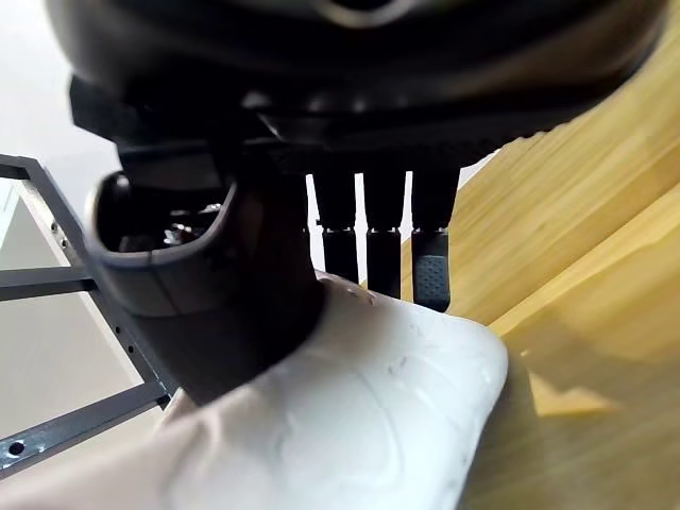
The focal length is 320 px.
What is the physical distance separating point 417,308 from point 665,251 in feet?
0.261

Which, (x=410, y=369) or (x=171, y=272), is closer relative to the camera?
(x=171, y=272)

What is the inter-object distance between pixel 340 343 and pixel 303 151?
0.041m

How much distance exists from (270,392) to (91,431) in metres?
0.340

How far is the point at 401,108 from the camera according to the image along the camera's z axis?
0.053 meters

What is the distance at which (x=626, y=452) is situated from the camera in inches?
2.44

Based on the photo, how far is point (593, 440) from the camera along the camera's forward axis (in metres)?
0.069

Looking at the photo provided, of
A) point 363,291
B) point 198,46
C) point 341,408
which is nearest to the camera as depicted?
point 198,46

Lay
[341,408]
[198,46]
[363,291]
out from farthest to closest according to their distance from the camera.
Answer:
[363,291] > [341,408] > [198,46]

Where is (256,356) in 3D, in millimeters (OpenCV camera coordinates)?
(-18, 19, 63)

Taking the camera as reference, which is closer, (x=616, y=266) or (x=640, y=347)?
(x=640, y=347)

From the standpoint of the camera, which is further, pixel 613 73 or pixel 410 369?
pixel 410 369

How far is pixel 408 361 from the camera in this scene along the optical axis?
0.237 feet

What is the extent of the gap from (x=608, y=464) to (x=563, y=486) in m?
0.010

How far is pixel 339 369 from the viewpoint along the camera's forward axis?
6.7cm

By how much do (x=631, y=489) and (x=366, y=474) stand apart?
0.158 feet

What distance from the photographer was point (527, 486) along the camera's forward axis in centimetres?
7.3

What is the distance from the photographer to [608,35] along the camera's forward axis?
0.041m

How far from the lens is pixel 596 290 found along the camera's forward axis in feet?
0.342

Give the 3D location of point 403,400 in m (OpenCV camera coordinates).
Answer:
(0.012, 0.029, 0.066)

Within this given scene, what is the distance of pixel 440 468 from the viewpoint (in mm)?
64

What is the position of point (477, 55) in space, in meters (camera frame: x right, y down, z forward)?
(0.018, -0.028, 0.044)
